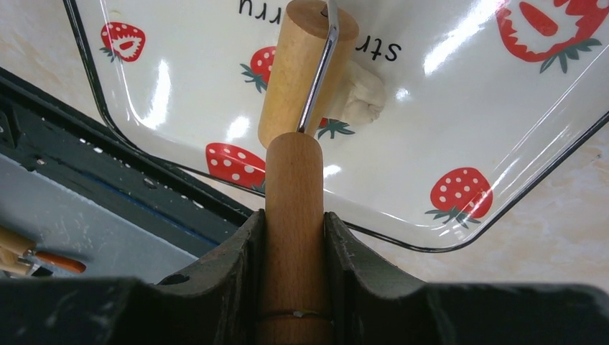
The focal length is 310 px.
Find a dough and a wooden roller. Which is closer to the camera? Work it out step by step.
Dough: at (356, 108), depth ≈ 20.8 cm
Wooden roller: at (303, 34), depth ≈ 14.9 cm
Depths: 14.9 < 20.8
Closer: wooden roller
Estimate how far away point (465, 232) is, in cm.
28.6
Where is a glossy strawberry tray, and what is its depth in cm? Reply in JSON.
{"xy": [495, 79], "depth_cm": 19.0}
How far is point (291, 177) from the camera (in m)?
0.138
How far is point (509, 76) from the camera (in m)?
0.187
